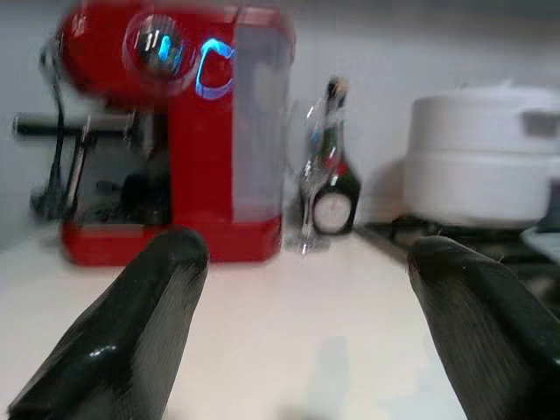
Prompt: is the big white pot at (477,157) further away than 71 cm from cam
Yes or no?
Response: no

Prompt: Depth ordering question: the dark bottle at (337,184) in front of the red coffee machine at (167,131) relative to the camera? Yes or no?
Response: no

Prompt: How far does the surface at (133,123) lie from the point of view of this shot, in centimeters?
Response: around 41.1 cm

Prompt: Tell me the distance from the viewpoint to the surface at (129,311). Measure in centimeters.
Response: around 6.2 cm

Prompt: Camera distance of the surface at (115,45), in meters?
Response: around 0.341 m

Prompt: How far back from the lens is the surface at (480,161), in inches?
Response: around 17.1 in

